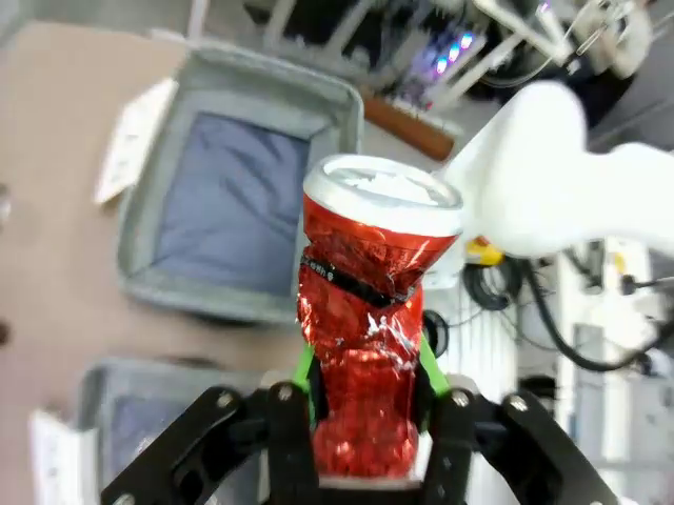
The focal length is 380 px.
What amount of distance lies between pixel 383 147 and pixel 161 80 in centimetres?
144.1

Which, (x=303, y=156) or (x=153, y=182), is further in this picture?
(x=303, y=156)

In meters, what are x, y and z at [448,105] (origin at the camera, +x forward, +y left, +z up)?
(1.827, -0.579, 0.795)

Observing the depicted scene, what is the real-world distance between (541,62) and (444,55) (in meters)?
0.457

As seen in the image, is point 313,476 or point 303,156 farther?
point 303,156

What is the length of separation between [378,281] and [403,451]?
0.069 meters

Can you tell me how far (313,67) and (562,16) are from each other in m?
1.136

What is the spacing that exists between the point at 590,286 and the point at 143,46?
1.020 m

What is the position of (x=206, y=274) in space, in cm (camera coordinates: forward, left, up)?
(41.0, 14.5, -1.8)

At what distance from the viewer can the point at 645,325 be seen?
86.4cm

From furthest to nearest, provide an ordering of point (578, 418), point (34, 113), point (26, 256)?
point (578, 418) → point (34, 113) → point (26, 256)

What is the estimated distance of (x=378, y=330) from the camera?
12.0 centimetres

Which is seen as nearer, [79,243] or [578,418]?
[79,243]

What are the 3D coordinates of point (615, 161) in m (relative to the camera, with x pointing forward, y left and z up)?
(0.304, -0.281, 0.097)

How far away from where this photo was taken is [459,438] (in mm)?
88

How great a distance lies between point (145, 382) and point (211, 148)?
290mm

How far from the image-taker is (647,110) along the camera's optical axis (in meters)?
1.853

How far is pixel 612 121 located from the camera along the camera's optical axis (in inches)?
82.91

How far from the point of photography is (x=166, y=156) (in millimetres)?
407

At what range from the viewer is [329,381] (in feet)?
0.419

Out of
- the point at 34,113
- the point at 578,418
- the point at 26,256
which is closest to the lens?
the point at 26,256

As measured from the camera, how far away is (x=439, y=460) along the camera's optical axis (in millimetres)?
81

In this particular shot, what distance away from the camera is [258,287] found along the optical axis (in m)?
0.430
